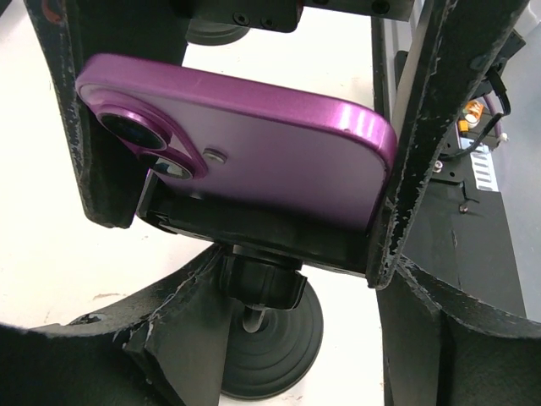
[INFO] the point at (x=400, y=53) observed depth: 477 millimetres
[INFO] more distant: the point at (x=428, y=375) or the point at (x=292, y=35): the point at (x=292, y=35)
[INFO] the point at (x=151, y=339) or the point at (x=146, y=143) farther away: the point at (x=146, y=143)
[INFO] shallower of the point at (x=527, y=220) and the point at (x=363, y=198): the point at (x=363, y=198)
